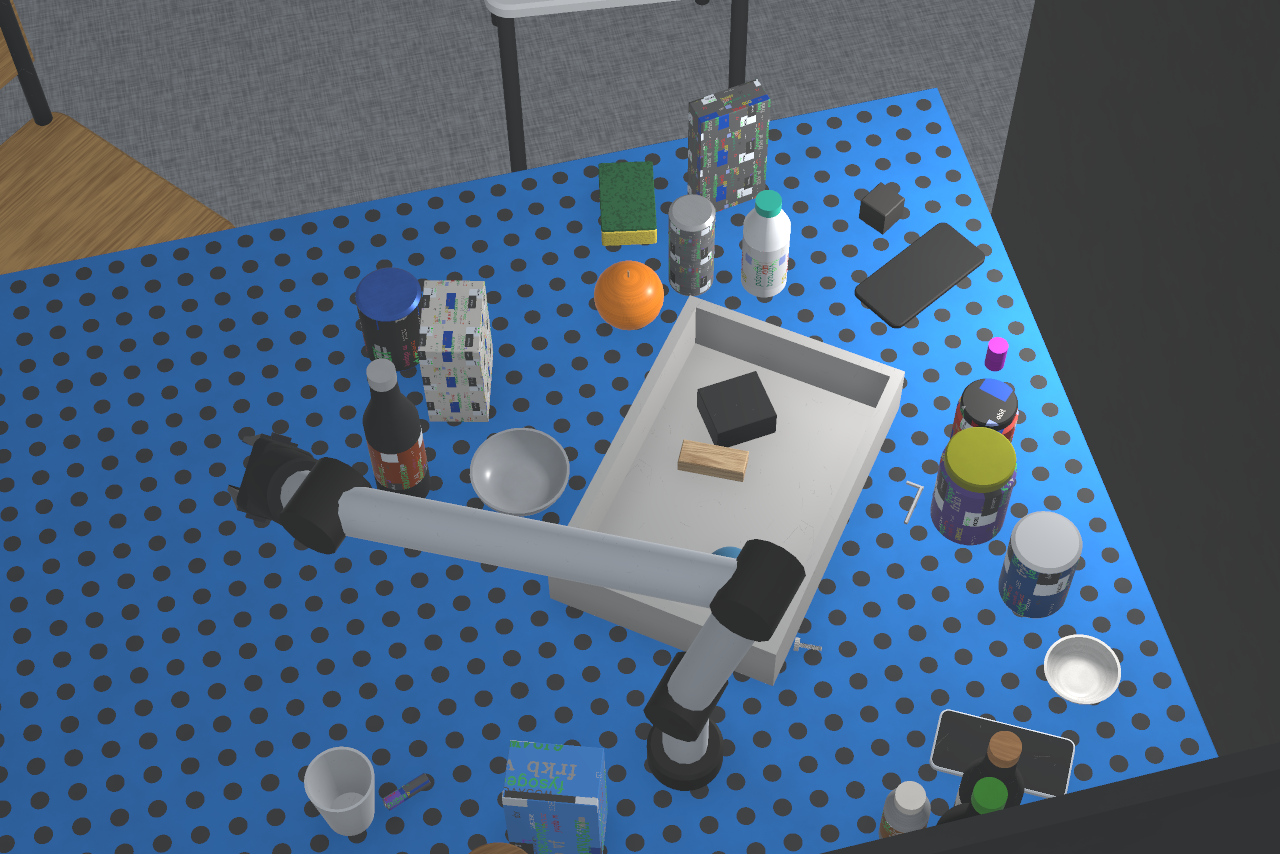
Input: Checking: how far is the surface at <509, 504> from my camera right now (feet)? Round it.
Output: 8ft
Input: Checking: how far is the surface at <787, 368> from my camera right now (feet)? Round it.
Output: 8ft
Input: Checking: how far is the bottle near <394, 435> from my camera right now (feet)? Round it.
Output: 7ft
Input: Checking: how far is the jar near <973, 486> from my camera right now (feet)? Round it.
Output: 7ft
